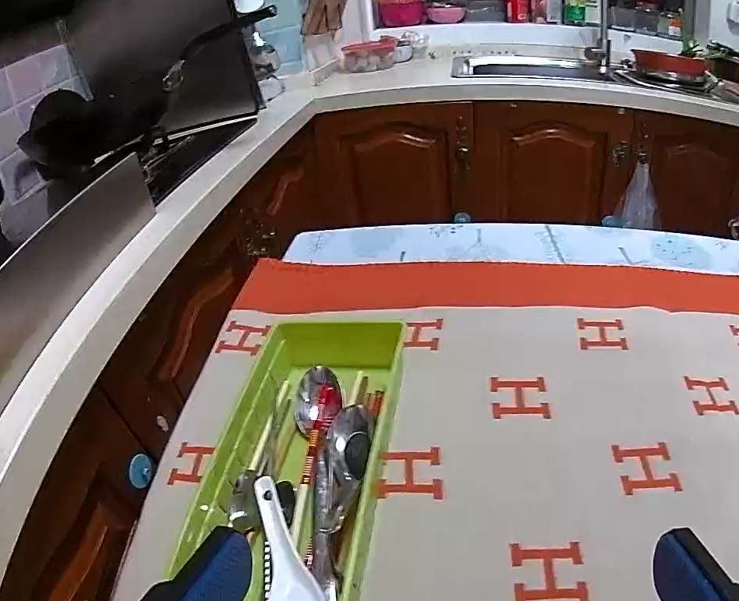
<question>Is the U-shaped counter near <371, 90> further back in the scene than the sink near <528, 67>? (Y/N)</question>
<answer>N</answer>
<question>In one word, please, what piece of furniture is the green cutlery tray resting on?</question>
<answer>Table</answer>
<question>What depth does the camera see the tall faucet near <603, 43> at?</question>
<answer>It's 115.9 cm away.</answer>
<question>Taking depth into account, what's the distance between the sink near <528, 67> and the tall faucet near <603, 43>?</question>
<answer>Roughly 27.6 cm.</answer>
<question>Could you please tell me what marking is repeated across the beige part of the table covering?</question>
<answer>It has a repeated orange-red letter H marking.</answer>
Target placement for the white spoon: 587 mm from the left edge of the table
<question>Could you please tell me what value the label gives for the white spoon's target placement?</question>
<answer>The label gives 587 mm from the left edge of the table.</answer>
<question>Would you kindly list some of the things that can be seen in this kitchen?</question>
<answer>In view are a green tray of spoons and chopsticks, a covered table, brown wooden cabinets, a pale countertop, a sink and a faucet.</answer>
